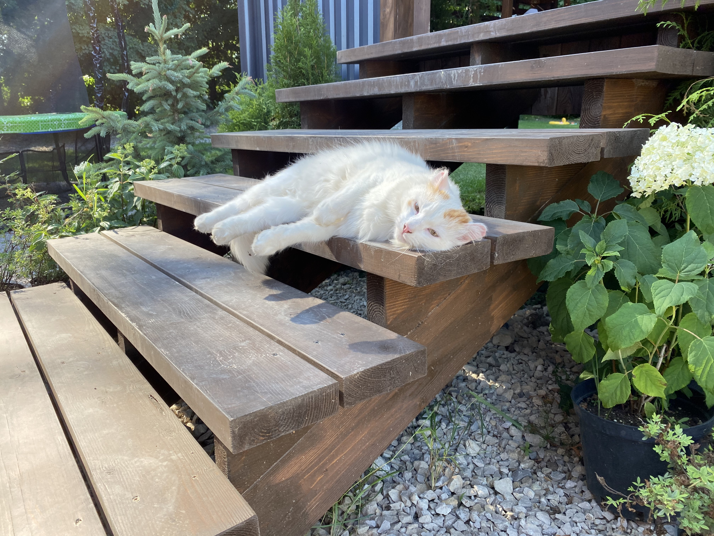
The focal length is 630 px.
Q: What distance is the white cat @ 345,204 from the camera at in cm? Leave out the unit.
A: 98.5
